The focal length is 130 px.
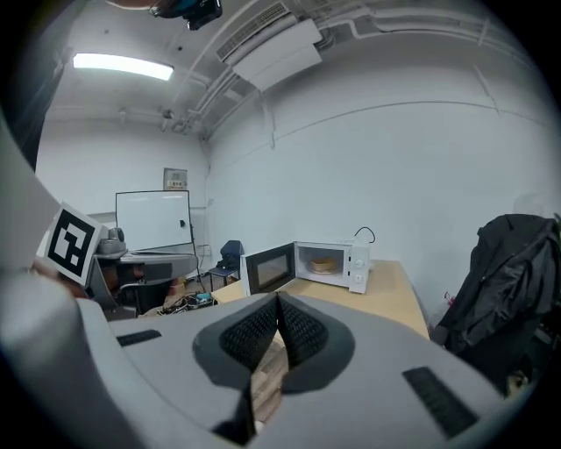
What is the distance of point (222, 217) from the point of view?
7.080 ft

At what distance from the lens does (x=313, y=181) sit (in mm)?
1228

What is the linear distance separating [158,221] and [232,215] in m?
1.149

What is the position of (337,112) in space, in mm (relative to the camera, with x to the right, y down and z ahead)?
(548, -1097, 1011)

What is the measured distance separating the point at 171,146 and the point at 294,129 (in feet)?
7.388

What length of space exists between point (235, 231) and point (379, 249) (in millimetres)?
1840

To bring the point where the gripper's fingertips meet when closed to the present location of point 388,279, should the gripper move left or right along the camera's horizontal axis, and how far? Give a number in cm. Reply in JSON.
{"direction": "right", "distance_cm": 63.8}

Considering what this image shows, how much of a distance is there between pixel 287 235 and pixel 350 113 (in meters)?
1.391

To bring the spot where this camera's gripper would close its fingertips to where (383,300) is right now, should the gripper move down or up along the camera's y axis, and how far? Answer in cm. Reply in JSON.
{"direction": "down", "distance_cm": 28.8}

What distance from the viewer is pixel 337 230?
1.130m

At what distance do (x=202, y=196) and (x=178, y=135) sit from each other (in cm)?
132.8

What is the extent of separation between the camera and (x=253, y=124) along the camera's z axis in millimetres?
1630

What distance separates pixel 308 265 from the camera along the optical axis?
0.843 m

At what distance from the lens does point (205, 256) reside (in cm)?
235.4

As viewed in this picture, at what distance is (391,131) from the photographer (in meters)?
0.775

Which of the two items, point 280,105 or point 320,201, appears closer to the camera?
point 320,201

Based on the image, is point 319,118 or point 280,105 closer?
point 319,118

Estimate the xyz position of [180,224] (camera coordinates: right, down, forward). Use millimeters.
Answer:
(-1558, -9, 1759)

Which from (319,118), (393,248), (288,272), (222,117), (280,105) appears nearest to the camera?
(288,272)

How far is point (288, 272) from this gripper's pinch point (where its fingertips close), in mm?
688

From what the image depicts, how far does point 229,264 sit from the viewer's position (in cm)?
176.0

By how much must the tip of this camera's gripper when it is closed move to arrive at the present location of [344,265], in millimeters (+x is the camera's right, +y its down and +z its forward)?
(328, 154, 516)

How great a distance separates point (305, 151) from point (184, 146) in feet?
7.750

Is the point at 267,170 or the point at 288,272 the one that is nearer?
the point at 288,272

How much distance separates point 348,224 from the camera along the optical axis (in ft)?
3.520

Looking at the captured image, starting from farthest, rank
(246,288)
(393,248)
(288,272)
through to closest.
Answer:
(393,248)
(288,272)
(246,288)

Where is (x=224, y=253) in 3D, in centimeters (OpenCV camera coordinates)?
(-84.6, 44.1, 188.3)
